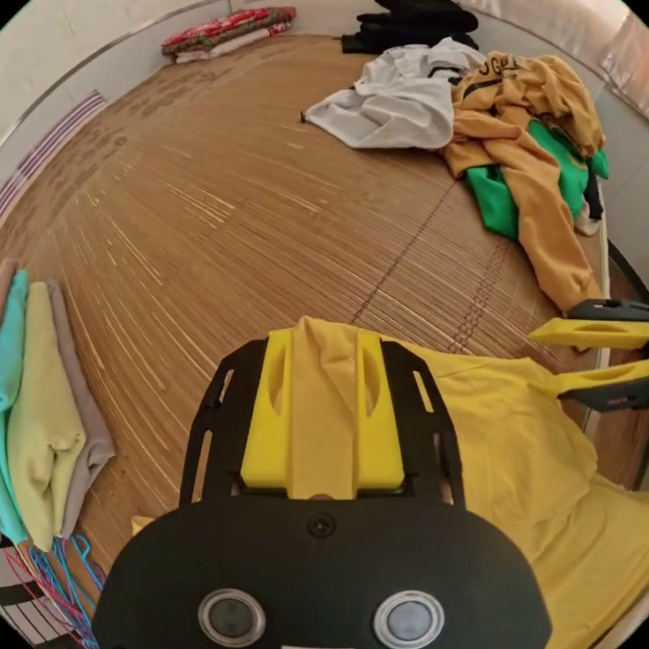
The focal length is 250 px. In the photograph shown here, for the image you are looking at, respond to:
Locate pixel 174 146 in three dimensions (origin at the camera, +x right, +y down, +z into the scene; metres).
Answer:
(-0.311, -0.369, 0.381)

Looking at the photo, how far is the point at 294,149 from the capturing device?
333mm

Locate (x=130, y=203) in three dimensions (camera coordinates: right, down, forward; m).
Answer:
(-0.346, -0.218, 0.332)

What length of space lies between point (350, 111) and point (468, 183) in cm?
22.9

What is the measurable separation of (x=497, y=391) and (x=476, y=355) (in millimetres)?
40

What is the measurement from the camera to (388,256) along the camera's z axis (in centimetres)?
25.4

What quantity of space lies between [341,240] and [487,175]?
23.1cm

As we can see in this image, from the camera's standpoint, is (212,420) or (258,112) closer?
(212,420)

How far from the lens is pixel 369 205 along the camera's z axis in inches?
11.08

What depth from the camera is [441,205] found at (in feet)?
0.907

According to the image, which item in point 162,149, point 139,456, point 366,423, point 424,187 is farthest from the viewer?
point 162,149

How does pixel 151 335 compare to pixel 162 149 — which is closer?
pixel 151 335

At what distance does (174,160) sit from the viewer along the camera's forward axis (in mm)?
361

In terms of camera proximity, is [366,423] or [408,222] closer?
[366,423]

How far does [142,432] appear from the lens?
20.7 centimetres

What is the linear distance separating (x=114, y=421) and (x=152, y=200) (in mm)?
339

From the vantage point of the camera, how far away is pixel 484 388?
7.60 inches

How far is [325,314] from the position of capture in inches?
9.29

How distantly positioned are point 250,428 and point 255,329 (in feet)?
0.562

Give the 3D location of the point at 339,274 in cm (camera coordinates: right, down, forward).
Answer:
(1.5, -5.1, 25.1)

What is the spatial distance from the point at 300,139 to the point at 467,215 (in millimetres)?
285

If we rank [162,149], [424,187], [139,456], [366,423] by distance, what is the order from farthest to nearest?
[162,149] → [424,187] → [139,456] → [366,423]

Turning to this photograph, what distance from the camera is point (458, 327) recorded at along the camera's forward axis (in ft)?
0.726
